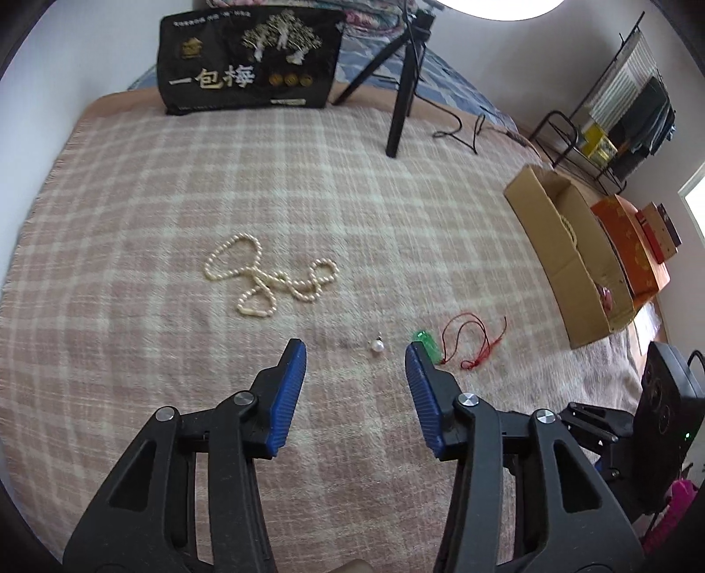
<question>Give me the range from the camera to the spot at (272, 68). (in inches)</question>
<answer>9.9 inches</answer>
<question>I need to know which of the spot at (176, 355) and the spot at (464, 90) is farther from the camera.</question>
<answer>the spot at (464, 90)</answer>
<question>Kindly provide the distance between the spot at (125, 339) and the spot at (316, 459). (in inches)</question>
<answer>6.1 inches</answer>
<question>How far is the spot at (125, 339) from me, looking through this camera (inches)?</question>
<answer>5.4 inches</answer>
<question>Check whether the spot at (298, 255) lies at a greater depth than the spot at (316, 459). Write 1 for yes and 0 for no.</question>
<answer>1</answer>
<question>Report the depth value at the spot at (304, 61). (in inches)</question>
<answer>10.1 inches</answer>
